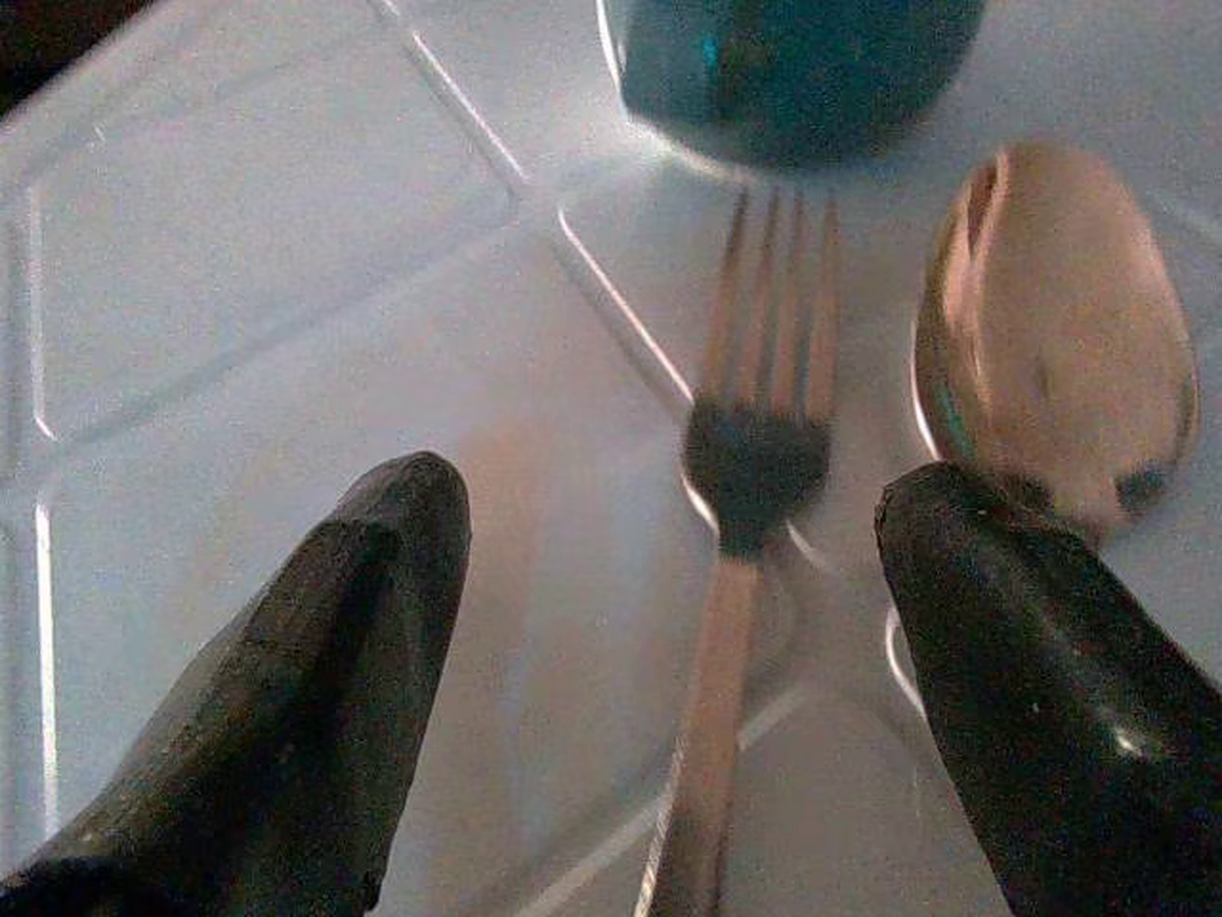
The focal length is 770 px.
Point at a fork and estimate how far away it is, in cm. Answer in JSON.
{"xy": [734, 556], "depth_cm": 10.6}
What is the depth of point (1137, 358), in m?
0.104
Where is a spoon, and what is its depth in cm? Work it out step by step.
Location: (1054, 337)
Edge pixels: (933, 262), (1198, 403)
Apparent size = sqrt((1198 - 933)**2 + (403 - 262)**2) = 300 px
Actual size ~ 4.1 cm
Depth = focal length * actual size / apparent size = 770 * 4.1 / 300 = 10.5 cm
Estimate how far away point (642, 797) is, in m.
0.090
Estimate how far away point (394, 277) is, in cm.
14.8
